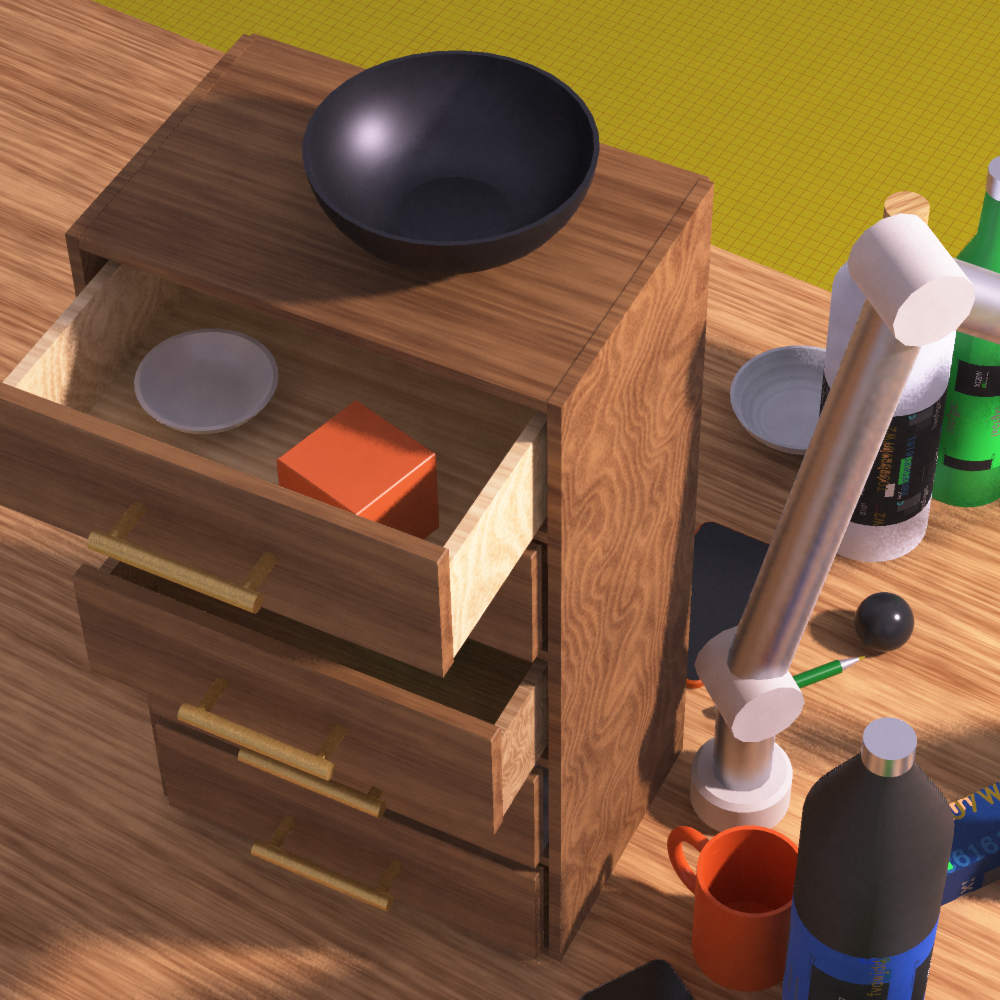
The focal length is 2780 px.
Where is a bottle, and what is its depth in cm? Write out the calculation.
Position in the image: (869, 875)
Edge pixels: (798, 854), (946, 871)
Apparent size = √((946 - 798)² + (871 - 854)²) = 149 px
Physical size ≈ 8.5 cm
Distance from the camera = focal length × physical size / apparent size = 2780 × 8.5 / 149 = 158.6 cm
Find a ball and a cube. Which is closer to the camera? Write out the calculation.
Ball: pixel (884, 621), depth ≈ 196.1 cm
Cube: pixel (366, 471), depth ≈ 146.1 cm
Depths: 146.1 < 196.1
Closer: cube
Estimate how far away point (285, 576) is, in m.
1.448
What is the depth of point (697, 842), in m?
1.791
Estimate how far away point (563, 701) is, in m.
1.620
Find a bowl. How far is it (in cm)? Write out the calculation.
Position in the image: (451, 159)
Edge pixels: (303, 162), (596, 162)
Apparent size = 596 - 303 = 293 px
Physical size ≈ 15.7 cm
Distance from the camera = focal length × physical size / apparent size = 2780 × 15.7 / 293 = 149.0 cm
